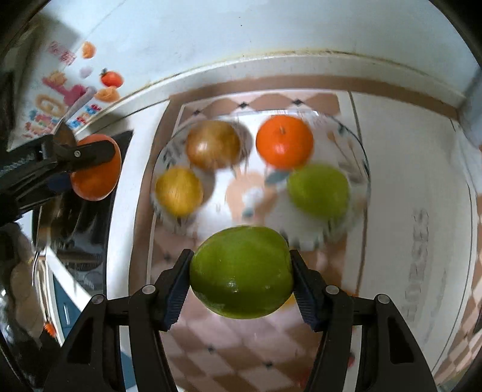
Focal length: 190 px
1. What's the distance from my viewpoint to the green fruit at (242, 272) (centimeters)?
I'd estimate 9 cm.
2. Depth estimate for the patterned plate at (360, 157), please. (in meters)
0.17 m from the camera.
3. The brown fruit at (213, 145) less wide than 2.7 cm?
no
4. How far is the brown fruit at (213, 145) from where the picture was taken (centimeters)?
Looks like 18 cm.
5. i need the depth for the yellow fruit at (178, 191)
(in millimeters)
Estimated at 193 mm.
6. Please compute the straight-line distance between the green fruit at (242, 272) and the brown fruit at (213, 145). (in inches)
5 in
